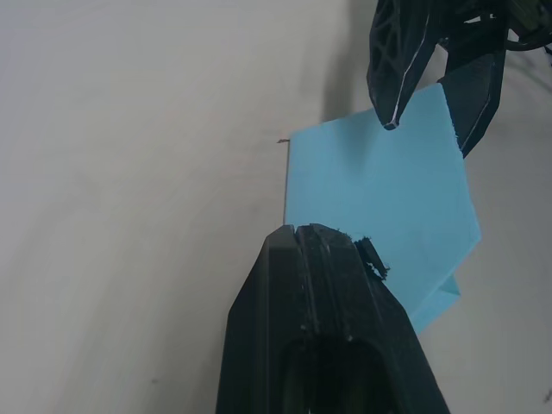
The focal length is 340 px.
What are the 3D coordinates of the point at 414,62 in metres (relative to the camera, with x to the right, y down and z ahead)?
(0.047, -0.049, 0.114)

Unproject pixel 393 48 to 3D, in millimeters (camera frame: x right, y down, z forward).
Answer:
(41, -56, 119)

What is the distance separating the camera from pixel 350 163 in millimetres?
130

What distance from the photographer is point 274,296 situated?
6.2 cm

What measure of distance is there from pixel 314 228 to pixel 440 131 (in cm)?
6.8

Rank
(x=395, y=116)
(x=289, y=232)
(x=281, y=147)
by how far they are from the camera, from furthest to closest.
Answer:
(x=281, y=147) > (x=395, y=116) > (x=289, y=232)

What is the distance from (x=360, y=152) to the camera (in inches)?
5.14

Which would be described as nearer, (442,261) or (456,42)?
(442,261)

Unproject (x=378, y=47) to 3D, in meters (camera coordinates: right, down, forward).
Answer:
(0.039, -0.061, 0.129)

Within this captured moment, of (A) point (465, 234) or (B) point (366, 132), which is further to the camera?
(B) point (366, 132)

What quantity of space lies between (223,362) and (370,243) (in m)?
0.04

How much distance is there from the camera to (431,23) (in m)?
0.12

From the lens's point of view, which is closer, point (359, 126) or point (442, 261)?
point (442, 261)

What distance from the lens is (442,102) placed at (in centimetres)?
12.9

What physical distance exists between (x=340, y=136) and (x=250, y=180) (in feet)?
0.14

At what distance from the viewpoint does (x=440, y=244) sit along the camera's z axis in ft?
0.30

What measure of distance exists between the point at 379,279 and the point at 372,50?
99mm

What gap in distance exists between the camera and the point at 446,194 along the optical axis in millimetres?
99

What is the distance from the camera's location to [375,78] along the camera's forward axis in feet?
0.41

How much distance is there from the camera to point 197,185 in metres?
0.15

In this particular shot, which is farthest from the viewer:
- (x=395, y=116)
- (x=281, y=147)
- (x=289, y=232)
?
(x=281, y=147)

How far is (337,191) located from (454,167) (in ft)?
0.13
